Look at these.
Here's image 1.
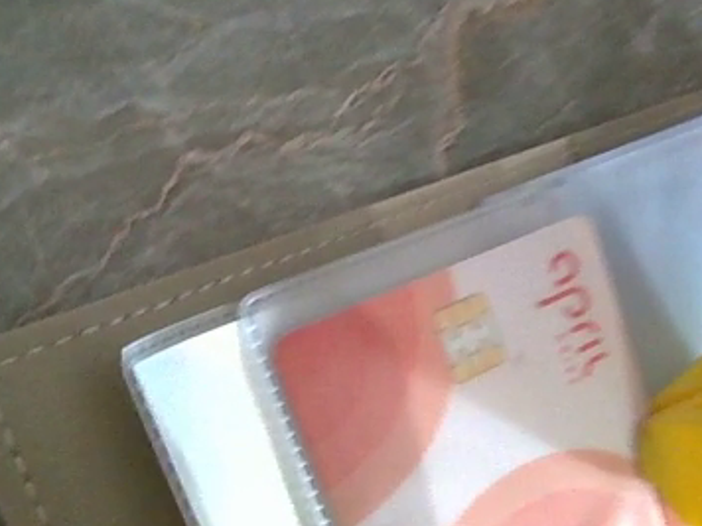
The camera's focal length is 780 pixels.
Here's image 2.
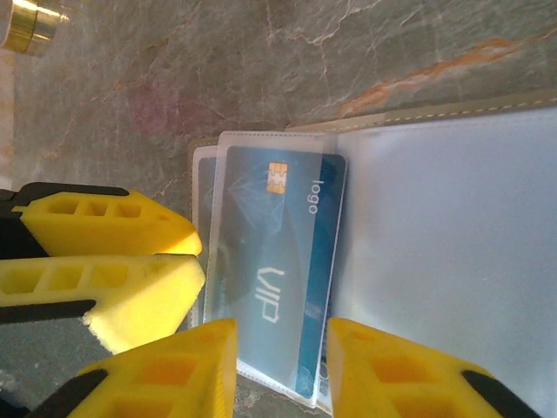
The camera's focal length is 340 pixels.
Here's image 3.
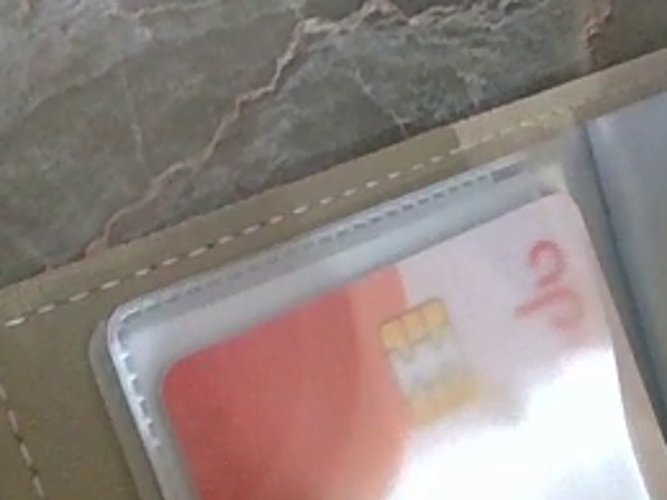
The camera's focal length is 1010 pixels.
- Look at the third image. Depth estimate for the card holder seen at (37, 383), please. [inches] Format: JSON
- {"answer_in": 3.6}
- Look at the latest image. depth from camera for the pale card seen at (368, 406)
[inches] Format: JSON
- {"answer_in": 4.1}
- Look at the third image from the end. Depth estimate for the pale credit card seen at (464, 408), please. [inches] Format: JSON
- {"answer_in": 4.3}
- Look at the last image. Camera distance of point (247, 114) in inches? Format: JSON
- {"answer_in": 4.0}
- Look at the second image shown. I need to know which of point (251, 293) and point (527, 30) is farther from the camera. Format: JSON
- {"answer": "point (251, 293)"}
